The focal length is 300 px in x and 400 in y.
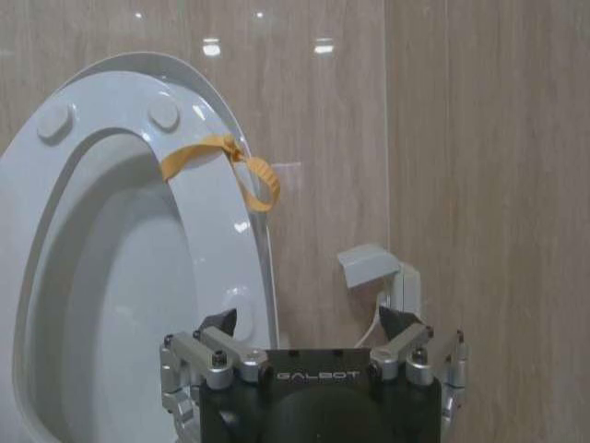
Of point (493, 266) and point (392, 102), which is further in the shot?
point (392, 102)

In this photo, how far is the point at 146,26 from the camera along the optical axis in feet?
2.176

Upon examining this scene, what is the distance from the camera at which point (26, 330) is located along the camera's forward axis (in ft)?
1.121

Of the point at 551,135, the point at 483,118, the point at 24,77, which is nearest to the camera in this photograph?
the point at 551,135

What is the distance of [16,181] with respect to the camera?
350mm

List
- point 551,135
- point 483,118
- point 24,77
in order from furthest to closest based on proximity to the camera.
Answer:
1. point 24,77
2. point 483,118
3. point 551,135

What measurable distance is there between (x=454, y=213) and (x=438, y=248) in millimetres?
68

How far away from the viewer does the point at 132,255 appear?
16.75 inches

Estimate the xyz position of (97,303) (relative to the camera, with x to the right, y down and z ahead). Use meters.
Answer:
(-0.282, 0.082, 0.416)

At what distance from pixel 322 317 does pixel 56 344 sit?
489 millimetres

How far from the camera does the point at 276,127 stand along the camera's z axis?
698mm

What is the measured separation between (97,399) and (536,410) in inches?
22.00

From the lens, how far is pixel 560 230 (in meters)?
0.296

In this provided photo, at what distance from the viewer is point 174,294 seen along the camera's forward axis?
425 mm

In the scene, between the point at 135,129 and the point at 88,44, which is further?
the point at 88,44

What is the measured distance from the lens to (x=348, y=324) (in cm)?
69.6

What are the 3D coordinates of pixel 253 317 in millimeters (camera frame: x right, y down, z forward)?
(-47, 74, 324)

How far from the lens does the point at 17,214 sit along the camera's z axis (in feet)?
1.131

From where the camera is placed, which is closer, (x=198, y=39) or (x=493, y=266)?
(x=493, y=266)

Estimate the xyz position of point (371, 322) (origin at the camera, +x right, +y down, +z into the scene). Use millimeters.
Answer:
(175, 169, 690)

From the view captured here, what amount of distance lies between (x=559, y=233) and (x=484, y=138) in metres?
0.138

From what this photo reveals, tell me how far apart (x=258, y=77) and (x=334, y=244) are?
0.343 metres

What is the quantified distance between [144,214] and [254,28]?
44.2 centimetres
